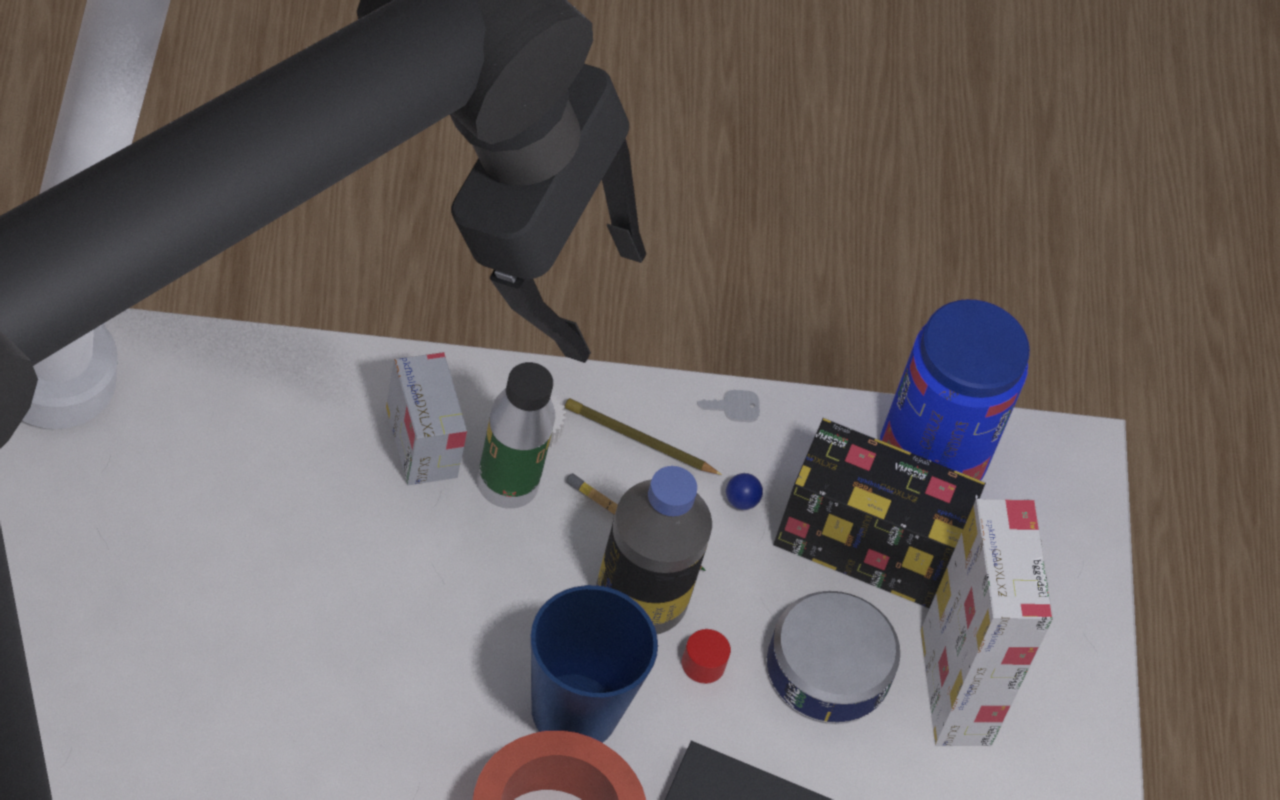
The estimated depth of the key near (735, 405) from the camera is 2.56 m.
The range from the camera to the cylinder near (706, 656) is 2.43 m.
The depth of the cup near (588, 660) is 2.41 m.
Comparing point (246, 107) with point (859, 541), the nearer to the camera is point (246, 107).
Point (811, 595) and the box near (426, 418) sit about 0.28 m from each other.
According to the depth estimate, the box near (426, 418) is 2.45 m from the camera.
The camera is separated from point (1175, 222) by 3.62 m.
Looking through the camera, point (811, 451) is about 2.46 m away.
